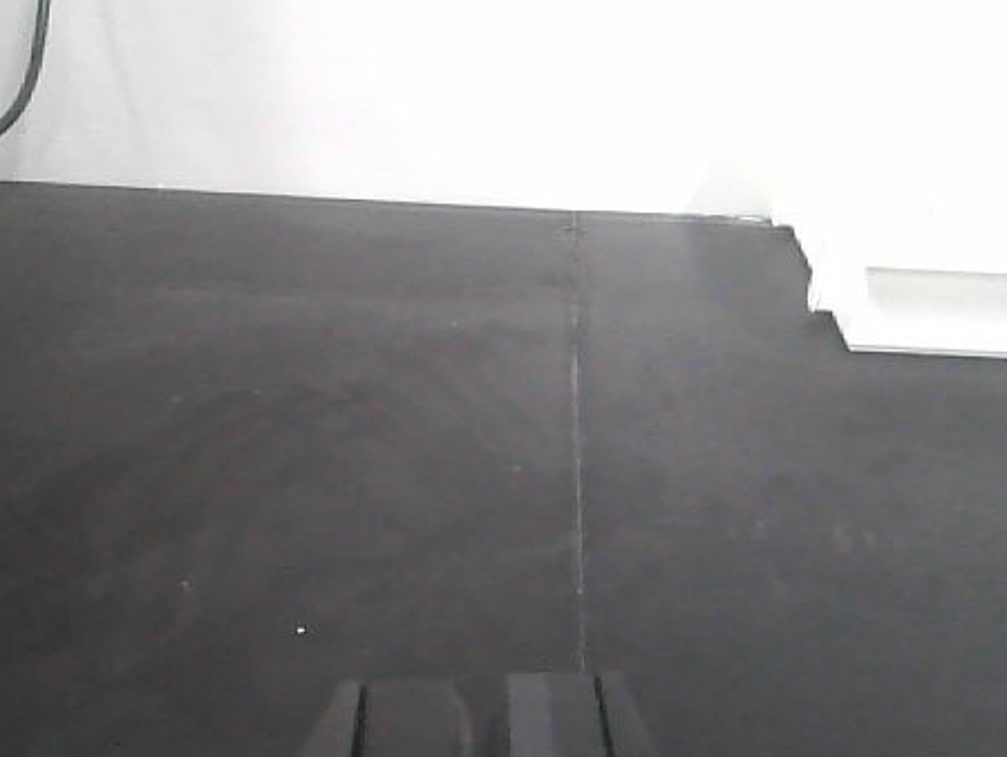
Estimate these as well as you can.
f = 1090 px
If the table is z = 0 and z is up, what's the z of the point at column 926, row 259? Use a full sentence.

Measured up from the table, the point at column 926, row 259 is at 2.3 in.

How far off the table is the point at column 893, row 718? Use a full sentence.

The point at column 893, row 718 is 0.0 in above the table.

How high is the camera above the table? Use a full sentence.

The lens's height over the table is 9.4 in.

